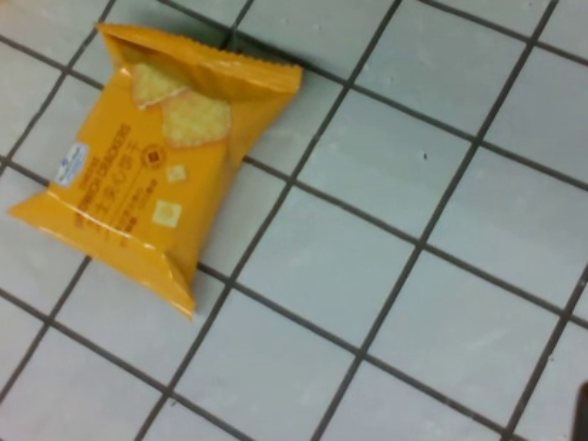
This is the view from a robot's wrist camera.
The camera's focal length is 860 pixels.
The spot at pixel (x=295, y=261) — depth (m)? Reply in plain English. It's about 0.273 m away.
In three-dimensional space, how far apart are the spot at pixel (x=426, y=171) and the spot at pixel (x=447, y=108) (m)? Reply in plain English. Somewhere around 0.023 m.
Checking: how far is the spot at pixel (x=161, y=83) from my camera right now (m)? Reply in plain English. Roughly 0.269 m from the viewpoint.
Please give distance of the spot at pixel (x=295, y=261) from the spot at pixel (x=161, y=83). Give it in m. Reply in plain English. Roughly 0.070 m in a straight line.
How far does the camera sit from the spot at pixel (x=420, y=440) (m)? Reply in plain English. Around 0.251 m.
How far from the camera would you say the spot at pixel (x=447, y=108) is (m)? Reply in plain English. It's about 0.282 m away.
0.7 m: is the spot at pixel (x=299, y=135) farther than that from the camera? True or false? false
